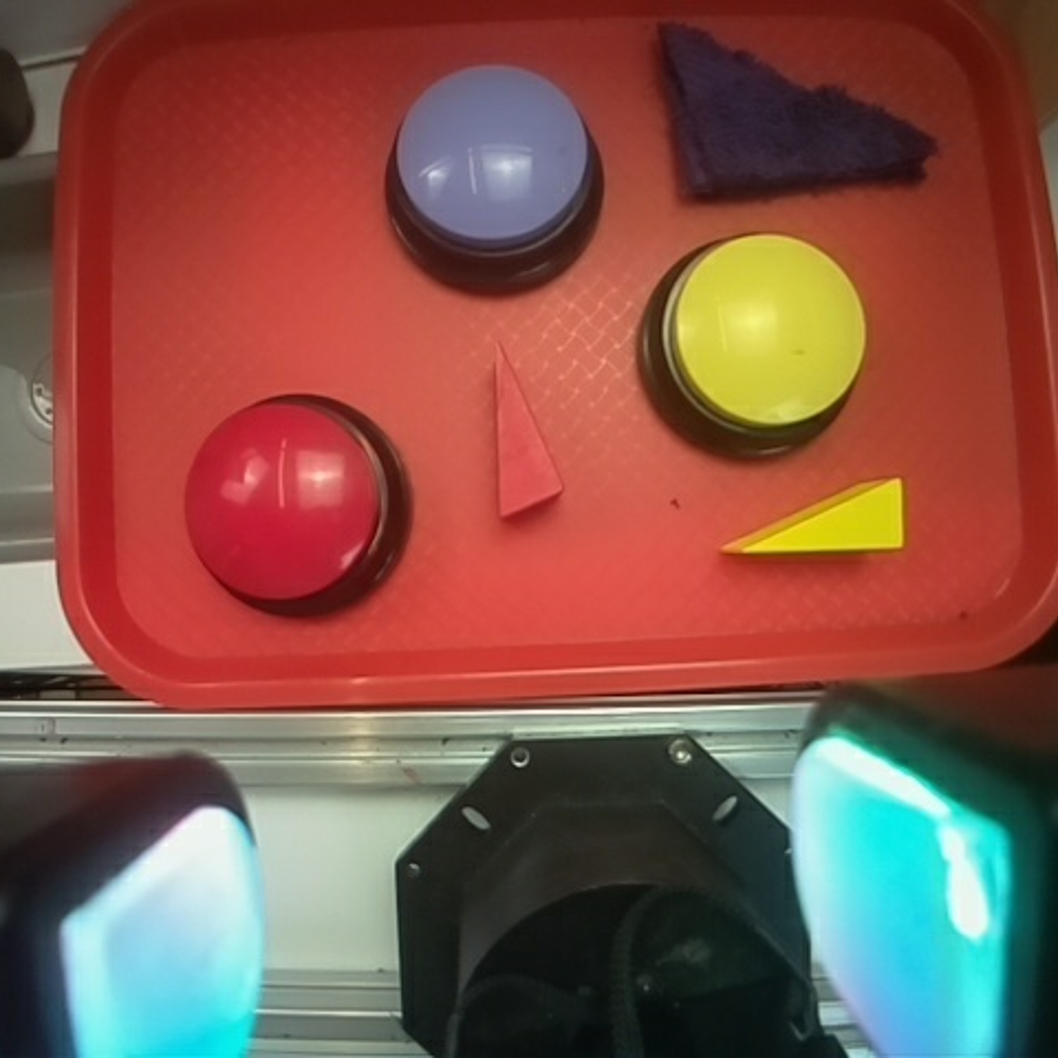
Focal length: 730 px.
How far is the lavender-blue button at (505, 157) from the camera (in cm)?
27.7
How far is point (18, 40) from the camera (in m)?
0.29
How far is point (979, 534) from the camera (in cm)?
29.6
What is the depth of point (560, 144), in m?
0.27
